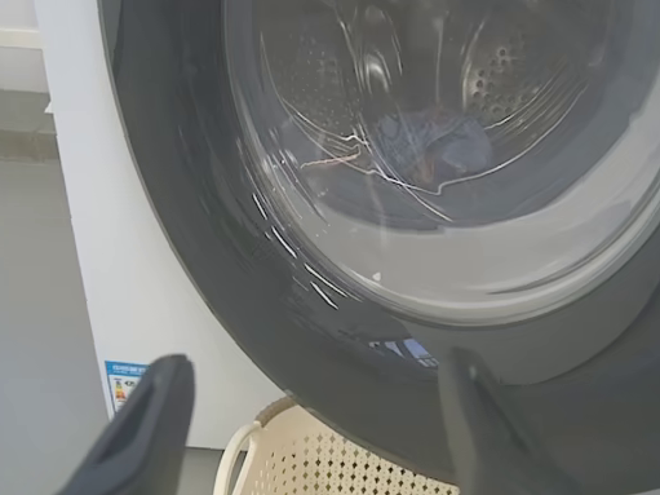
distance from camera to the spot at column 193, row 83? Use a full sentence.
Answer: The camera sees the spot at column 193, row 83 at a depth of 17.5 inches.
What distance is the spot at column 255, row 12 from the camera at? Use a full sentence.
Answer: The spot at column 255, row 12 appears at a camera distance of 17.5 inches.
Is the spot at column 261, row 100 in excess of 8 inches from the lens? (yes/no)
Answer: Yes
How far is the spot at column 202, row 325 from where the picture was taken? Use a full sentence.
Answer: The estimated depth of the spot at column 202, row 325 from the camera is 22.4 inches.
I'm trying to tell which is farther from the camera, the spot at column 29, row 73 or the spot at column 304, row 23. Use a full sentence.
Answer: Of the spot at column 29, row 73 and the spot at column 304, row 23, the one sitting further away is the spot at column 29, row 73.
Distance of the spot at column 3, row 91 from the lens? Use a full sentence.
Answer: The range from the camera to the spot at column 3, row 91 is 50.9 inches.
